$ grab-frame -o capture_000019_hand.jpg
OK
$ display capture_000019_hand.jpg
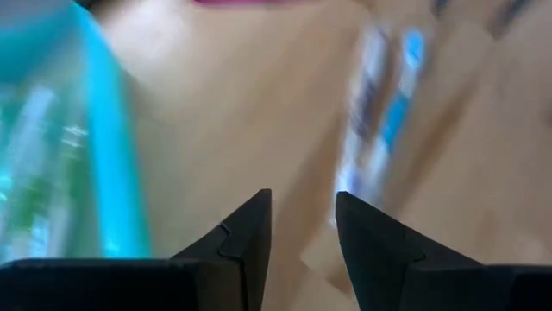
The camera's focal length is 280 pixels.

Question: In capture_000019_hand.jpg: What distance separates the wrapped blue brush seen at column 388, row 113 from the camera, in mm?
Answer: 246 millimeters

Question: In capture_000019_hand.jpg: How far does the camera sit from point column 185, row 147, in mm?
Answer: 256 millimeters

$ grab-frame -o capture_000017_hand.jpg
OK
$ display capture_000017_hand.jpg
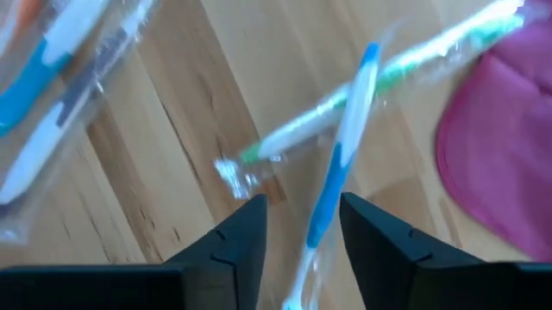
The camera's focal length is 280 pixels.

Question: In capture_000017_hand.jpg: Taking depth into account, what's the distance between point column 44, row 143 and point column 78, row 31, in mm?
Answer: 62 millimeters

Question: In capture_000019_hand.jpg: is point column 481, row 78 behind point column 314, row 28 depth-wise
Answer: no

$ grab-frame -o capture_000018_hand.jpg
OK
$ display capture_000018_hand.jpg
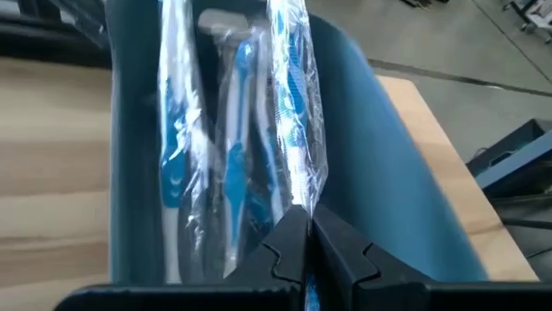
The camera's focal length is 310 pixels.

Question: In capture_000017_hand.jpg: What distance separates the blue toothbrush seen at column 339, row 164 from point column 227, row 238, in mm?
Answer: 89 millimeters

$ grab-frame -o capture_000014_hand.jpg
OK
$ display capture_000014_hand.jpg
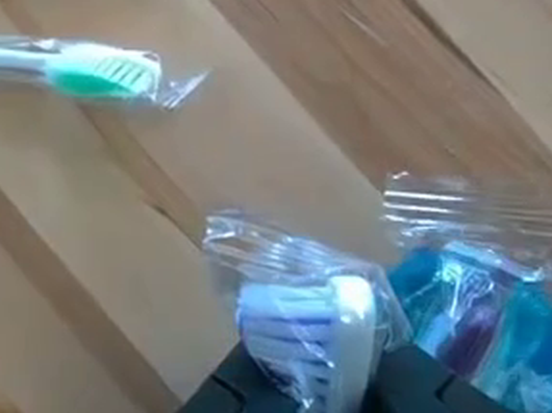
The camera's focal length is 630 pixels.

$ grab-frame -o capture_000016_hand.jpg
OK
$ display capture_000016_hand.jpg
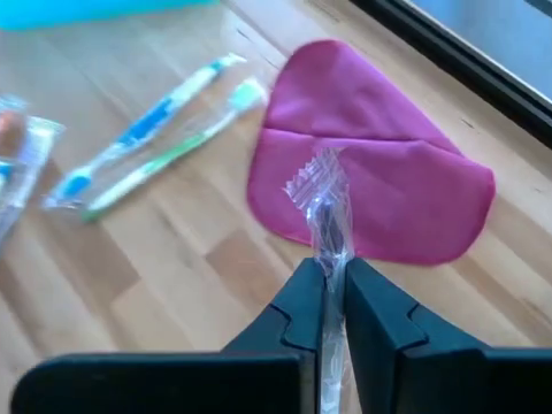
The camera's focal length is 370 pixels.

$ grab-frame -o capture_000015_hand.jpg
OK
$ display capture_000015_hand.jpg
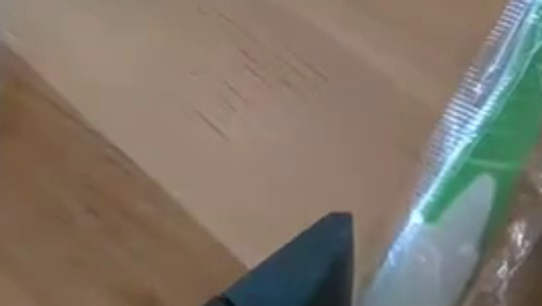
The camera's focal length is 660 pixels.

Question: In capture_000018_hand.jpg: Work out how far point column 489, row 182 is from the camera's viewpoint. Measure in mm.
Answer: 1246 millimeters

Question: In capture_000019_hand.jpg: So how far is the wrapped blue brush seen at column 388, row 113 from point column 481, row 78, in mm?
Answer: 97 millimeters

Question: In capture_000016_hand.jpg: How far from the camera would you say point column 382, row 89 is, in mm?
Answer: 313 millimeters

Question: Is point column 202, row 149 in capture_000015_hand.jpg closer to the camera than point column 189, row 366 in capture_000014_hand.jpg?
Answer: yes

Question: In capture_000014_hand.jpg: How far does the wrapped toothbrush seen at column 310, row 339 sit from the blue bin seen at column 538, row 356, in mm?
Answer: 113 millimeters

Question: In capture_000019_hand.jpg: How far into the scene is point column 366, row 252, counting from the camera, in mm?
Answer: 75 millimeters

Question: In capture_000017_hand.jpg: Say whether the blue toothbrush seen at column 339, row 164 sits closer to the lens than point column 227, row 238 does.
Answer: no

